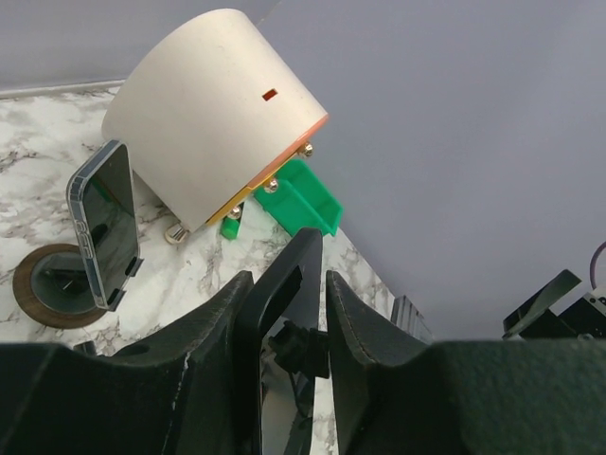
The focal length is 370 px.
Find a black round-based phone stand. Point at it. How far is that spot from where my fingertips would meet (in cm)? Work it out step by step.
Where the fingertips would meet: at (289, 279), depth ≈ 14.9 cm
Black round-based phone stand: at (51, 288), depth ≈ 36.2 cm
Ahead = object depth - fingertip depth = 36.2 - 14.9 = 21.3 cm
Right of the fingertips ≈ -24.4 cm
Down from the fingertips ≈ 3.7 cm
Distance = √(ahead² + right² + down²) = √(21.3² + (-24.4)² + 3.7²) = 32.6 cm
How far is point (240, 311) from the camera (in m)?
0.10
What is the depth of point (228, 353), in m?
0.10
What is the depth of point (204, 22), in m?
0.38
